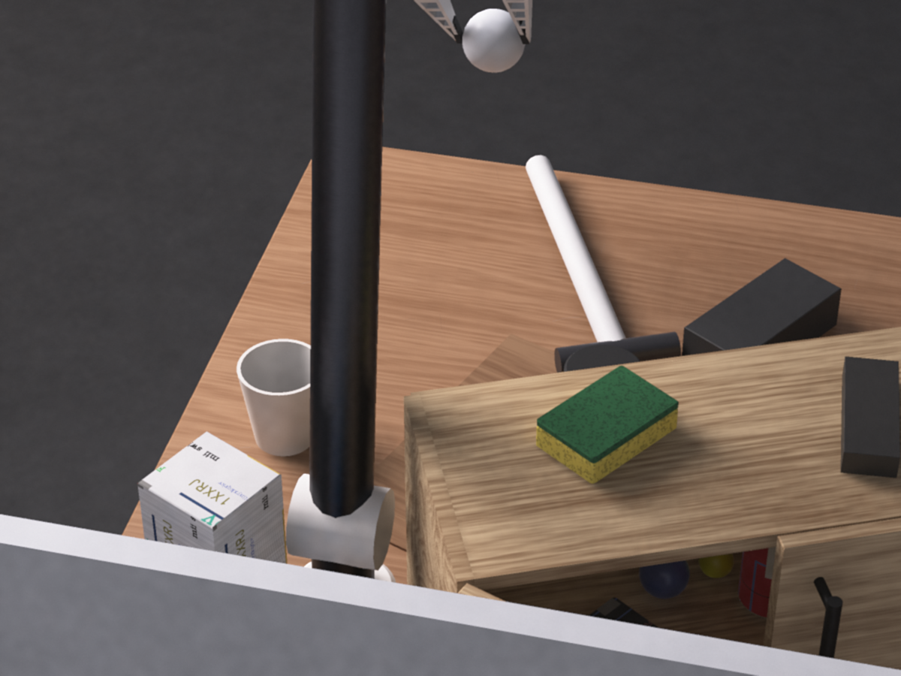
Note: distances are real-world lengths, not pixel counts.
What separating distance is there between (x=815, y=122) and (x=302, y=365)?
187.1cm

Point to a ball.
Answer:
(665, 578)

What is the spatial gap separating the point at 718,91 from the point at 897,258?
5.192 ft

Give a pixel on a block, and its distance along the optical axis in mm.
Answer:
(870, 417), 1579 mm

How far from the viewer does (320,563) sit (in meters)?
1.686

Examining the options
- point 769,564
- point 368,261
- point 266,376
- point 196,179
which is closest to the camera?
point 368,261

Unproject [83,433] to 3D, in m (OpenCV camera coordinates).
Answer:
(-0.499, 0.130, 3.004)

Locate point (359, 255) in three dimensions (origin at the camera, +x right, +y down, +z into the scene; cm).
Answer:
(-6.4, -5.8, 154.4)

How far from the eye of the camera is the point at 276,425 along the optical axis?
6.126 feet

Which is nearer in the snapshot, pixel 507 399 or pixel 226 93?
pixel 507 399

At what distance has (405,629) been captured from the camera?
1.130 metres

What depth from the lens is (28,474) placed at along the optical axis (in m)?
2.942

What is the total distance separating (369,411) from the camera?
1.618 meters

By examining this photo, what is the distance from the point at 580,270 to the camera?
2.054 metres

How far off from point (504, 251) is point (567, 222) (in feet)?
0.219

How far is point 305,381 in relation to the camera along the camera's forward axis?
1.906m

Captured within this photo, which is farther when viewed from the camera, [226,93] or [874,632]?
[226,93]

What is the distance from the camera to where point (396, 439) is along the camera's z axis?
1.913 meters

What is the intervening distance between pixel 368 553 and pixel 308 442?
10.39 inches
